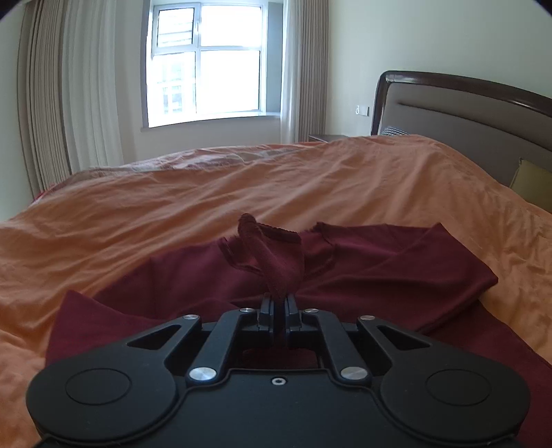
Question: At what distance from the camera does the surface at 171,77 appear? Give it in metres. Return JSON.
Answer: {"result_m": 2.373}

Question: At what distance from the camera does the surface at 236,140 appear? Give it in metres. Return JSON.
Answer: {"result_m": 2.486}

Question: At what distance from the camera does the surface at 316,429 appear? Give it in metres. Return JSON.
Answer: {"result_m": 0.042}

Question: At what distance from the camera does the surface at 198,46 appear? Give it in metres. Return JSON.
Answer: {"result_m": 2.349}

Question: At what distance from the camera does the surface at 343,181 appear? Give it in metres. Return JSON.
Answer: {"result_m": 0.579}

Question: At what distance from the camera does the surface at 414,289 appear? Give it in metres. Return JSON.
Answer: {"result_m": 0.267}

